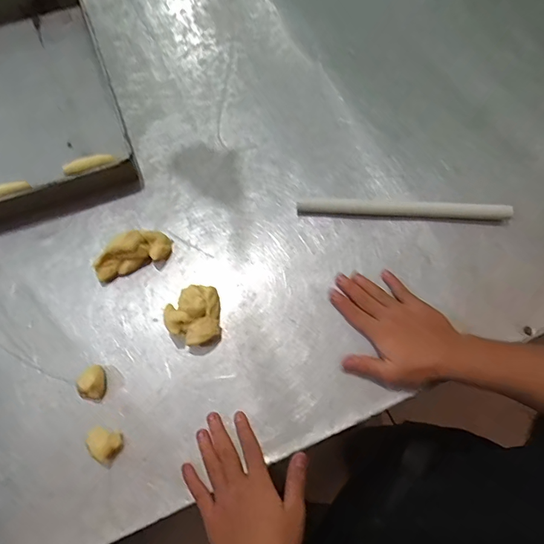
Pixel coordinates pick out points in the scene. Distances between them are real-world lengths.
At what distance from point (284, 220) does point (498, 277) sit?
11.57 inches

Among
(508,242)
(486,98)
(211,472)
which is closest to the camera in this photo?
(211,472)

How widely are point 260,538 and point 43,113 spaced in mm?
629

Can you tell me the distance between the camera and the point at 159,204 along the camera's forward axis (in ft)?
1.87

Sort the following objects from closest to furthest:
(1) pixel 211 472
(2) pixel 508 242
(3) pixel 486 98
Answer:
(1) pixel 211 472
(2) pixel 508 242
(3) pixel 486 98

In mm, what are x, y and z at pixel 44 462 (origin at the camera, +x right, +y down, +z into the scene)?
(-252, 212, 457)

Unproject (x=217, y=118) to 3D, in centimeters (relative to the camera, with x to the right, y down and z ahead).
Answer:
(-8.3, -23.1, 62.2)

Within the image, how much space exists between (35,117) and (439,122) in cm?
60.6

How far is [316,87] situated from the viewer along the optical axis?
64.2cm

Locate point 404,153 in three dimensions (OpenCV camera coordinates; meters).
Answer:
(0.193, -0.172, 0.601)

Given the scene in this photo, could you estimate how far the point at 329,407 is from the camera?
48.6 cm

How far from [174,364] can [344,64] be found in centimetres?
52.5

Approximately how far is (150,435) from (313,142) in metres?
0.45

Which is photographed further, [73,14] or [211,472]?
[73,14]

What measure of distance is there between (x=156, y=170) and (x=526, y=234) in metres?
0.52

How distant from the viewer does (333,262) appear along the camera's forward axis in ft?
1.79

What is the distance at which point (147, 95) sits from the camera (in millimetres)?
627

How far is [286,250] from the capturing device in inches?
21.77

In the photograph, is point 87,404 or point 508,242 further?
point 508,242

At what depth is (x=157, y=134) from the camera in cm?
60.7

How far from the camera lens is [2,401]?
1.564ft

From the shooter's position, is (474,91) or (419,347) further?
(474,91)

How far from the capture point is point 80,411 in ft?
1.56
